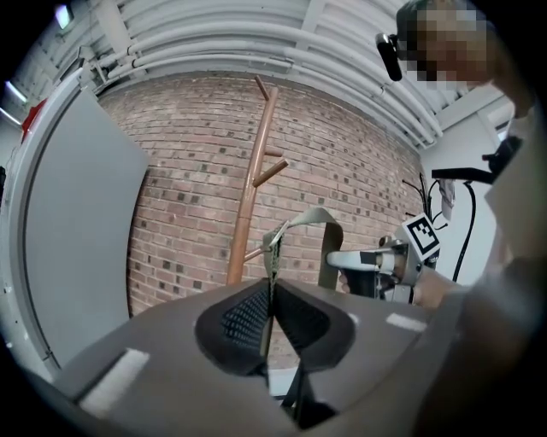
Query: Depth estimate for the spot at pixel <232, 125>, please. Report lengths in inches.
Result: Approximately 25.5 inches.
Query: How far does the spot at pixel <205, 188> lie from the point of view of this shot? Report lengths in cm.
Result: About 58.7 centimetres from the camera.
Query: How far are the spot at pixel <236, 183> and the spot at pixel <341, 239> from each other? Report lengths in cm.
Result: Roughly 54.7 centimetres in a straight line.
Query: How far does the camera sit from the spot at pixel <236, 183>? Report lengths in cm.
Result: I'd say 61.3 centimetres.
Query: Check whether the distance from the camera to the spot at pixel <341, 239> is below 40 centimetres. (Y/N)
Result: Y
